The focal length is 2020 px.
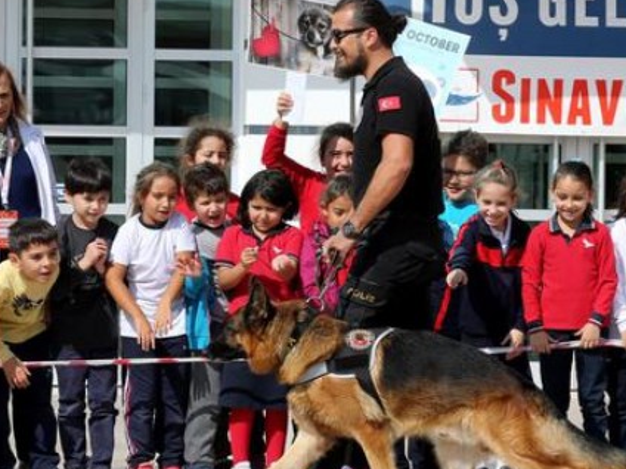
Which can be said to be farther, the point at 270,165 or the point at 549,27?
the point at 549,27

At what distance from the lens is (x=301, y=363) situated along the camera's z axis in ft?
28.0

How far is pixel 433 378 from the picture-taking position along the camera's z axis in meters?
8.48

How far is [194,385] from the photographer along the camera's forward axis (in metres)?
9.99

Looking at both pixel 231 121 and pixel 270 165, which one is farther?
pixel 231 121

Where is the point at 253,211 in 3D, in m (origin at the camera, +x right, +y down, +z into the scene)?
(-0.29, -0.11, 9.72)

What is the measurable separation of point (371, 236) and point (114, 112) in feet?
19.9

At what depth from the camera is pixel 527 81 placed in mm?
13928

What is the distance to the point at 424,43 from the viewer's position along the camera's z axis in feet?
42.0

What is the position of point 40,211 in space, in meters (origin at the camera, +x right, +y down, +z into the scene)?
(-1.38, -0.12, 10.25)

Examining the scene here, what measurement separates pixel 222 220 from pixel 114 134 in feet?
14.7

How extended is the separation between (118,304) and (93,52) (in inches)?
190

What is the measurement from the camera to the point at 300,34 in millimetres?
13696

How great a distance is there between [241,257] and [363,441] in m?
1.43

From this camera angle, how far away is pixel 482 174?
9985mm

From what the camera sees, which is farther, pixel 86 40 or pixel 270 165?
pixel 86 40

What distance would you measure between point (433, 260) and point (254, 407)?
1.45 meters

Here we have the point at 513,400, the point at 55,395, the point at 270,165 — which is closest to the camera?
the point at 513,400

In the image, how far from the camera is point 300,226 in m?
10.5

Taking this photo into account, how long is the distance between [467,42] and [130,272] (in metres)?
3.67

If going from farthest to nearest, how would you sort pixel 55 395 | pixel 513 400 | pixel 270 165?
pixel 55 395
pixel 270 165
pixel 513 400

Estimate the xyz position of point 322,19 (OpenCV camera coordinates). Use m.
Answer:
(0.07, -1.46, 13.74)

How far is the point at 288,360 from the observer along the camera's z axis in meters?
8.56
